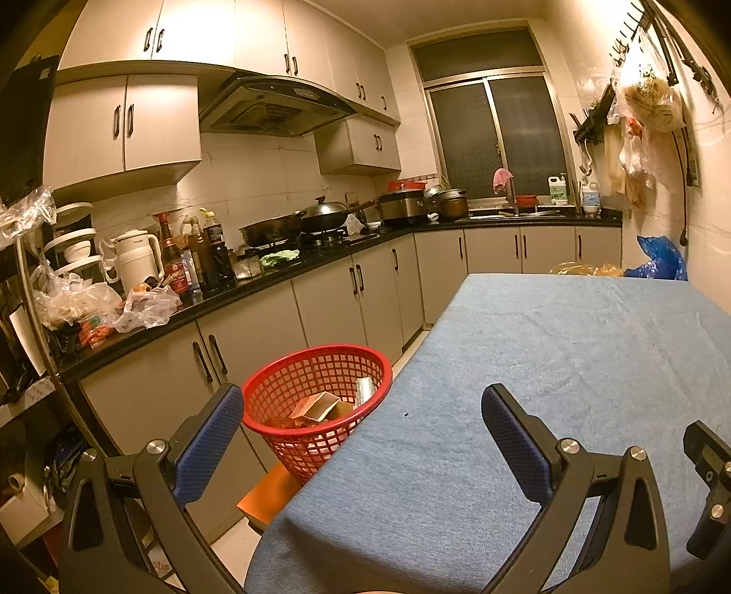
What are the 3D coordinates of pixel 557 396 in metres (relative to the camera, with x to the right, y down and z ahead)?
(0.206, 0.104, 0.235)

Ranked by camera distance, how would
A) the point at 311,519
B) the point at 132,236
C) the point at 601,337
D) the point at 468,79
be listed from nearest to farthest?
the point at 311,519 < the point at 601,337 < the point at 132,236 < the point at 468,79

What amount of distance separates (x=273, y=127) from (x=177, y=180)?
2.257 ft

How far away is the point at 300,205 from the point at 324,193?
27.3 centimetres

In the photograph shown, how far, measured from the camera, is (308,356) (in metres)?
0.439

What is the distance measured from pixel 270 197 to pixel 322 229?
0.386m

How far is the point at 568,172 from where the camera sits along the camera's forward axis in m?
1.618

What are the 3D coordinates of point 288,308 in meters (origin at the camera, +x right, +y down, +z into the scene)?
(-0.274, 0.041, 0.971)

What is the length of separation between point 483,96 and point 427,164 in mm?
832

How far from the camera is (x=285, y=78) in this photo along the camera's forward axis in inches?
37.73

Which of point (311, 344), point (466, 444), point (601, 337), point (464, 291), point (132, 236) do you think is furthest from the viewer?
point (311, 344)

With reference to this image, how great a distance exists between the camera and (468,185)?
2.138 metres

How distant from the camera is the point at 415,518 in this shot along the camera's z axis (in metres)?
0.151

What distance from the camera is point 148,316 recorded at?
54.2cm

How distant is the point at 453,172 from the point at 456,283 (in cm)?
103.3

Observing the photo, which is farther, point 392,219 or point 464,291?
point 392,219

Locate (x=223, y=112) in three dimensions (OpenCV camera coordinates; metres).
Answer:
(-0.652, -0.858, 0.969)

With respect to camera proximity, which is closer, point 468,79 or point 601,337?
point 601,337

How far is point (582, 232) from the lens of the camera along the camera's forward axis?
1291 millimetres

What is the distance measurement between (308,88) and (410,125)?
1.326 m

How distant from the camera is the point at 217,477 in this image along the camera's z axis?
2.218 ft

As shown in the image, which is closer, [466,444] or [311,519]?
[311,519]

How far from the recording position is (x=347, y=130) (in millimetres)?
1655
